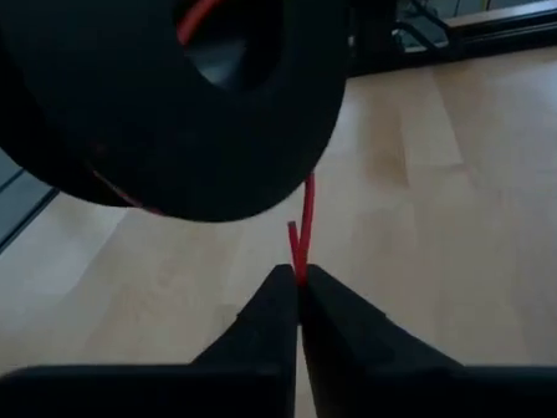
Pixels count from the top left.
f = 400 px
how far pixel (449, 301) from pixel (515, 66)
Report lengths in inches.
14 in
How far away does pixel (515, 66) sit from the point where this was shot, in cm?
46 cm
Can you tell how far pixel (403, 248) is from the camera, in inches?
11 in
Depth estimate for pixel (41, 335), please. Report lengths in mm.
274 mm
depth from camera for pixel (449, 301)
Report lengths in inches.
9 in
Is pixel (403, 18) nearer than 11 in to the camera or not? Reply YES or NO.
NO
